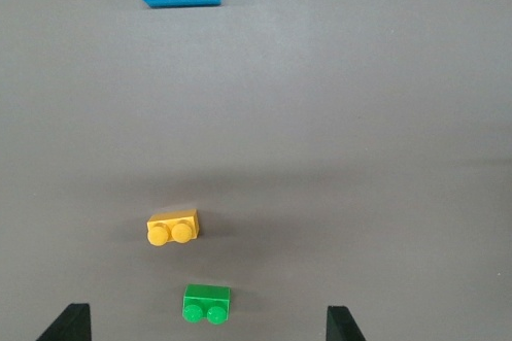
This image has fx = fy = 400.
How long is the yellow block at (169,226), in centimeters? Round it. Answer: roughly 6 cm
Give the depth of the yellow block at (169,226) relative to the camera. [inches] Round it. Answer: roughly 21 in
